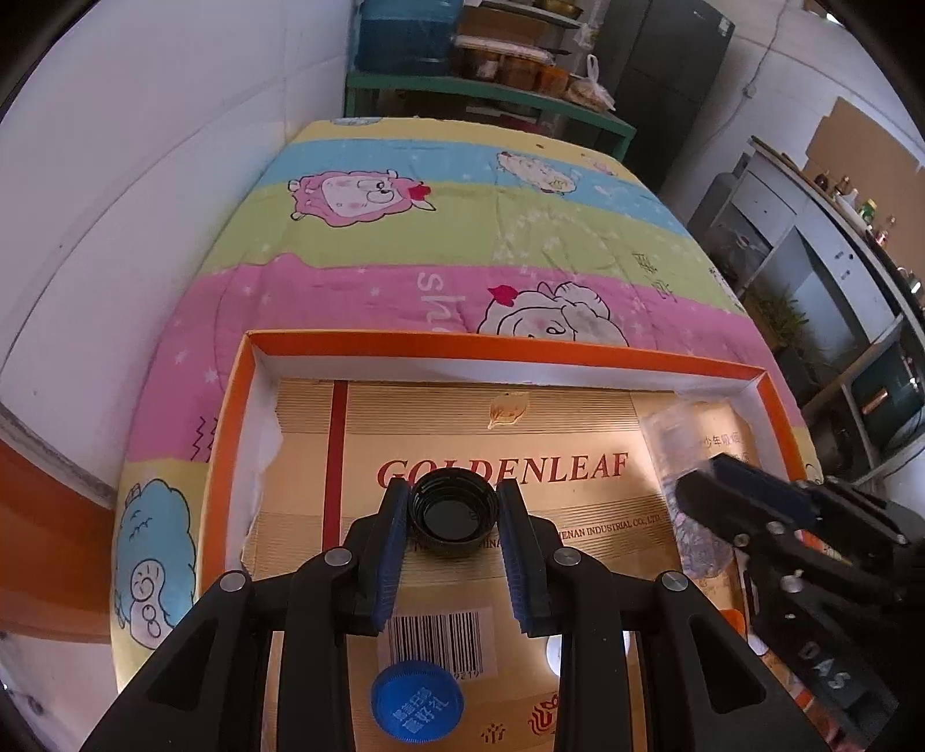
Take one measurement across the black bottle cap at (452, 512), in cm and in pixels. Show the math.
Real size: about 3.1 cm
Edge pixels: (444, 555), (461, 468)
Size in the image = sqrt((461 - 444)^2 + (555 - 468)^2) = 89 px
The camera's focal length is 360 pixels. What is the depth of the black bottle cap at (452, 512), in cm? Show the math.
Depth = focal length * real size / size in the image = 360 * 3.1 / 89 = 12.5 cm
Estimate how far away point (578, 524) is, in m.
0.14
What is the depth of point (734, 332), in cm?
24.9
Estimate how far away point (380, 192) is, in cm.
25.2
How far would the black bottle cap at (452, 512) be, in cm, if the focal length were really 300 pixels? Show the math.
Depth = focal length * real size / size in the image = 300 * 3.1 / 89 = 10.4 cm
